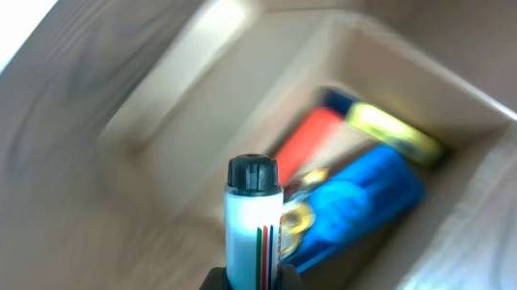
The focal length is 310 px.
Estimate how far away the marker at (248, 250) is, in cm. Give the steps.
Physical size ≈ 1.4 cm
Endpoints: (226, 250), (279, 250)
Apparent size = 279 − 226 = 53 px
Distance = focal length × physical size ÷ apparent size = 310 × 1.4 ÷ 53 = 8.2 cm
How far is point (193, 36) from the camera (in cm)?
30.6
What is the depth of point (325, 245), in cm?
26.5
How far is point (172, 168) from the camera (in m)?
0.323
